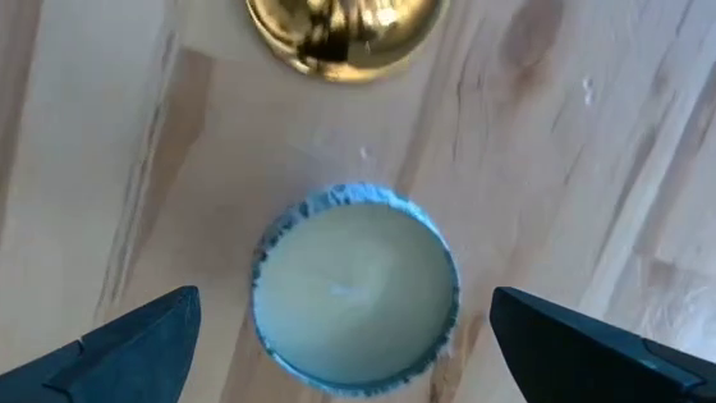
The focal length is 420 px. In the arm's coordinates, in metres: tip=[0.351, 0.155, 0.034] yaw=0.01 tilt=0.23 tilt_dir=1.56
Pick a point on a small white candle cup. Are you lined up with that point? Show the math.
Small white candle cup: pixel (356, 288)
Spot straight below the gripper: (350, 287)
Offset right in the picture ≈ 0.002 m
Offset up in the picture ≈ 0.000 m
Picture right, in the arm's axes = (cos(yaw), sin(yaw)) = (cos(0.01), sin(0.01)) = (1.000, 0.010)
Picture up, in the arm's axes = (-sin(yaw), cos(yaw)) = (-0.010, 1.000)
Move = offset right × picture right + offset up × picture up = 0.002 × (1.000, 0.010) + 0.000 × (-0.010, 1.000) = (0.002, 0.000) m
Target = tip + move = (0.351, 0.155) + (0.002, 0.000) = (0.353, 0.155) m
Length of the move = √(0.002² + 0.000²) = 0.002 m
Lined up (within 0.02 m)? 0.002 < 0.02, so yes
